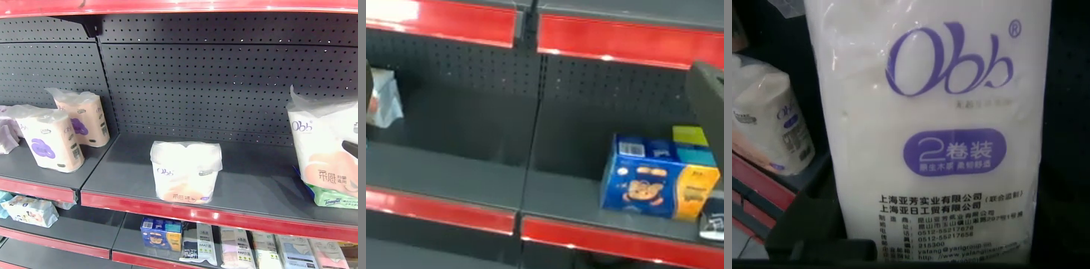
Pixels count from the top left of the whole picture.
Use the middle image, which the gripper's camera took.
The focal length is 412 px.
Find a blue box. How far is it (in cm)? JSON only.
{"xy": [659, 179], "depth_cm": 61.9}
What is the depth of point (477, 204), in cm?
67.2
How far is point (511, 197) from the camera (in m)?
0.686
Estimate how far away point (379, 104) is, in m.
0.753
